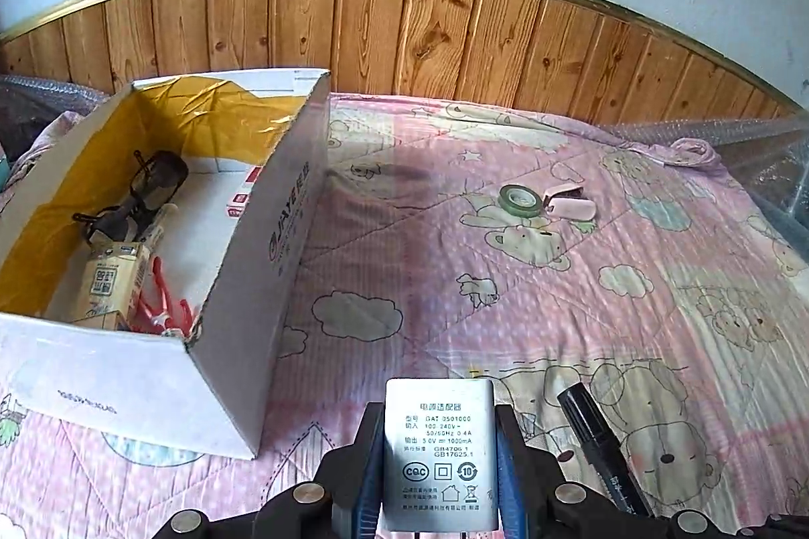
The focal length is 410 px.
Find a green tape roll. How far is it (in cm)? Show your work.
Location: (518, 200)
Edge pixels: (499, 194), (542, 208)
Size in the image = √((542 − 499)² + (208 − 194)²) = 45 px
True size ≈ 4.9 cm
Distance from the camera = focal length × true size / size in the image = 410 × 4.9 / 45 = 44.6 cm
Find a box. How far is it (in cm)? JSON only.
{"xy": [195, 391], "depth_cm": 15.0}
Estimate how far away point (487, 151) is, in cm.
50.0
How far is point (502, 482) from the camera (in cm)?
9.3
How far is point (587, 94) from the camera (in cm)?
55.4
